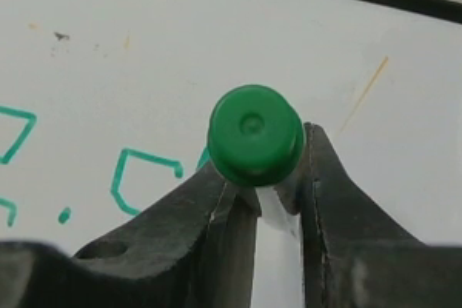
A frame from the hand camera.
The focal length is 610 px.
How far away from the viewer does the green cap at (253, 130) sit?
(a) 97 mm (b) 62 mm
a
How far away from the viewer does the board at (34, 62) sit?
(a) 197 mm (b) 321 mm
a
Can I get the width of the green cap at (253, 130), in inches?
0.6 in
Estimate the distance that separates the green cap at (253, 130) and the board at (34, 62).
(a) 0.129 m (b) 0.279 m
a
